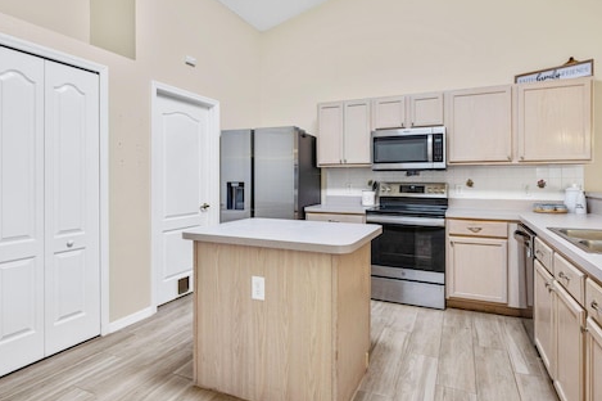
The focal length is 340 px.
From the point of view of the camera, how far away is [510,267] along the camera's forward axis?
113 inches

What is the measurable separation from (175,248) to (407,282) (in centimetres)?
231

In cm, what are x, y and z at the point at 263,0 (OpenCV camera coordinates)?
(-44, -240, 399)

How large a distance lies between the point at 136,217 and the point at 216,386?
1.67 m

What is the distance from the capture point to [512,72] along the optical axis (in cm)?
327

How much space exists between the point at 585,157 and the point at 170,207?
12.5ft

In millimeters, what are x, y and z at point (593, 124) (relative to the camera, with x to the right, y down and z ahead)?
(2621, -685, 2850)

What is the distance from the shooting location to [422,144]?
131 inches

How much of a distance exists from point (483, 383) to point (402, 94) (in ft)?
9.54

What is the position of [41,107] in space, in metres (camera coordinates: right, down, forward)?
(-1.75, -0.64, 2.38)

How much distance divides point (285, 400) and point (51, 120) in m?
2.37

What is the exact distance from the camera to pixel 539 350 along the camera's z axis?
7.24ft

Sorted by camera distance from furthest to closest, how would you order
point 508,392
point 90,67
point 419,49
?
point 419,49 > point 90,67 > point 508,392

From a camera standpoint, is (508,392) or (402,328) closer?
(508,392)

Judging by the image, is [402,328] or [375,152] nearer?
[402,328]

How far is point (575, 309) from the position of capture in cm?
145

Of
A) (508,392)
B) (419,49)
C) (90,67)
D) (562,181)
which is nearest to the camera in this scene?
(508,392)

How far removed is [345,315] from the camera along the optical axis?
5.91 feet

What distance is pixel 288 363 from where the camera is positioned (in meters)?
1.80

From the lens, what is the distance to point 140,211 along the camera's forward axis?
10.1ft

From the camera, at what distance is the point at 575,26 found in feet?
9.82

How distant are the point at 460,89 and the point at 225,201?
2.84 m
